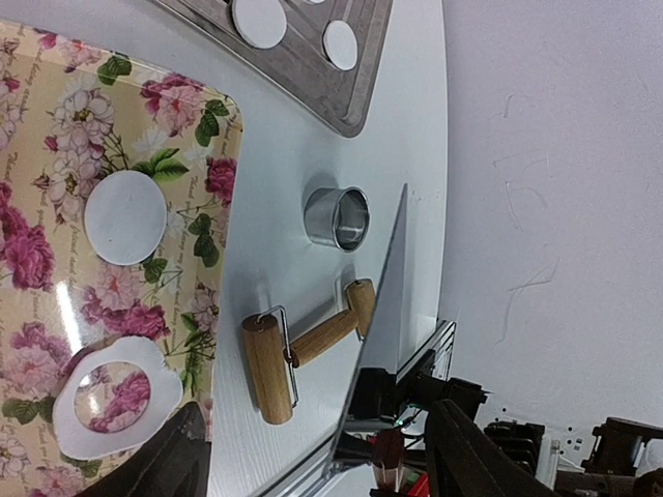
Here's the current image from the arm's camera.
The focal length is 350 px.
Are the gripper fingertips closer than 0.078 metres to the wooden roller located at [263, 341]? Yes or no?
No

how far to the floral board located at [88, 113] from the fingertips
Give it in m. Tell me briefly.
About 0.191 metres.

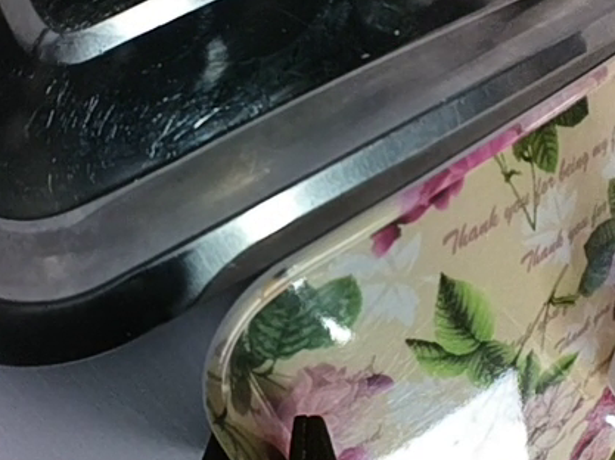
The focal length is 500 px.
Are the gripper fingertips closer than 0.02 metres to the floral board located at [447, 328]? Yes or no?
No

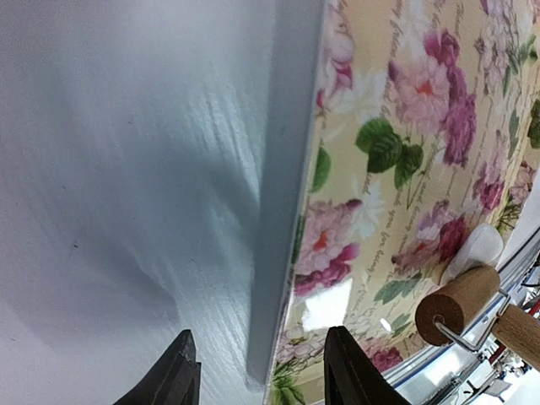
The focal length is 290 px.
Are the gripper fingertips closer than 0.04 metres to the floral board located at [428, 113]? Yes or no?
No

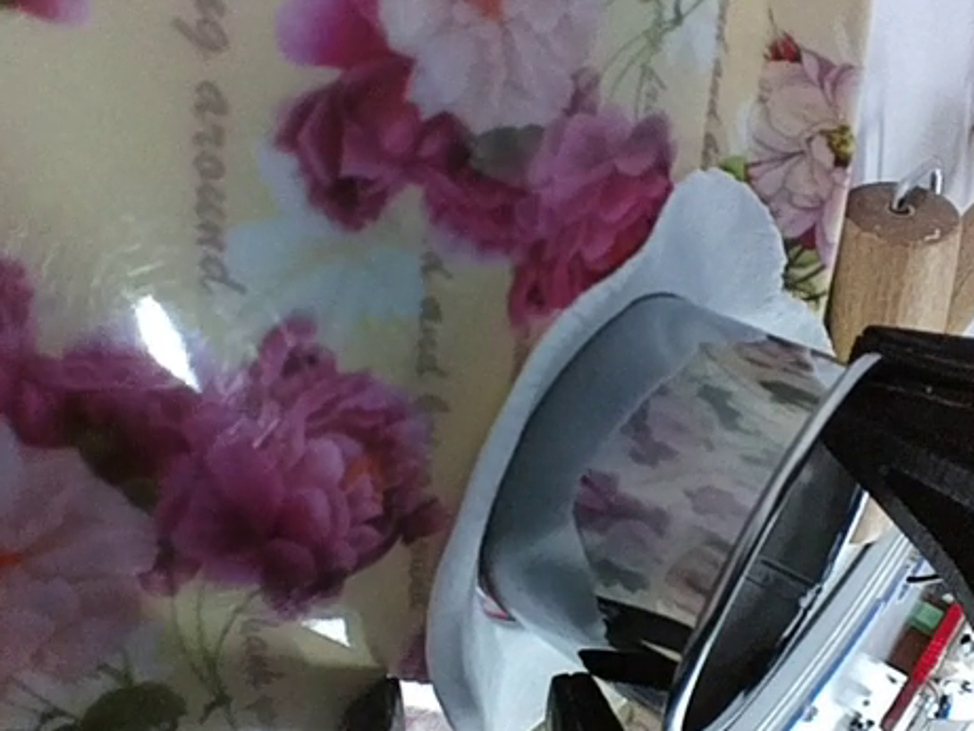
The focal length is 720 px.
Are the gripper fingertips closer than 0.2 metres to the floral tray located at [241, 144]? Yes or no?
Yes

